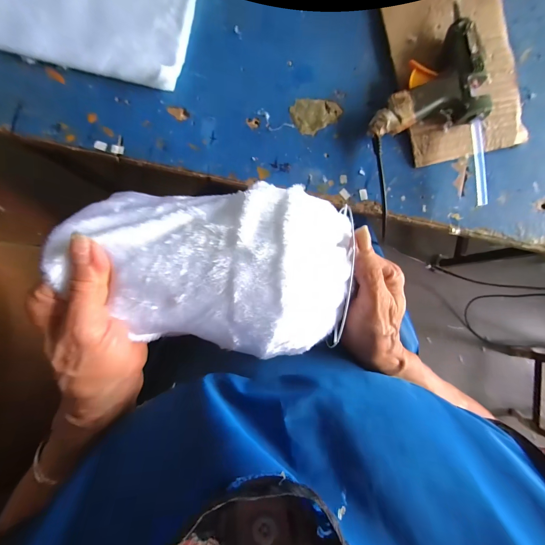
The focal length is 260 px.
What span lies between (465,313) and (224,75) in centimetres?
109.2

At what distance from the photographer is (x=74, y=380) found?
0.161m

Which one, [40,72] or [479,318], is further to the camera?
[479,318]

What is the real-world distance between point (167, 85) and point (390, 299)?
323 mm

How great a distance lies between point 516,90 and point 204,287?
0.421 metres

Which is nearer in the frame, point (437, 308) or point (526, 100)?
point (526, 100)

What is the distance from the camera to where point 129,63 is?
11.87 inches

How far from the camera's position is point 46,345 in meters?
0.155

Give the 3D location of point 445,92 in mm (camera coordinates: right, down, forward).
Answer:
(185, -191, 280)

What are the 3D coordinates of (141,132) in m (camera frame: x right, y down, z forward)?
(-0.144, -0.153, 0.302)

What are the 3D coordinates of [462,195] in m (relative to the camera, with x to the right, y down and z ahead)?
(0.228, -0.091, 0.309)

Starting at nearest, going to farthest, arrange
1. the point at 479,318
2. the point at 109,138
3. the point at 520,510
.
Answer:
the point at 520,510
the point at 109,138
the point at 479,318

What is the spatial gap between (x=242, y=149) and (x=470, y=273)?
0.963 m

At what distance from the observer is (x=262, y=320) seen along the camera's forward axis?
6.90 inches

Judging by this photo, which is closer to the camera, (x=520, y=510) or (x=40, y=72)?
(x=520, y=510)

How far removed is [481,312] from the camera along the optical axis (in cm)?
93.7

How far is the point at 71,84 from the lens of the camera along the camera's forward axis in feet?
0.999

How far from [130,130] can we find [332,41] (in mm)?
253

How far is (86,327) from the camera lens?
0.156 m

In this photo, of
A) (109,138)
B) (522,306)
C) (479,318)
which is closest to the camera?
(109,138)

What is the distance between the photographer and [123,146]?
0.995 ft

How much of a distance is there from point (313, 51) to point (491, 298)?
3.384ft

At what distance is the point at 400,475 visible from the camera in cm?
12.8
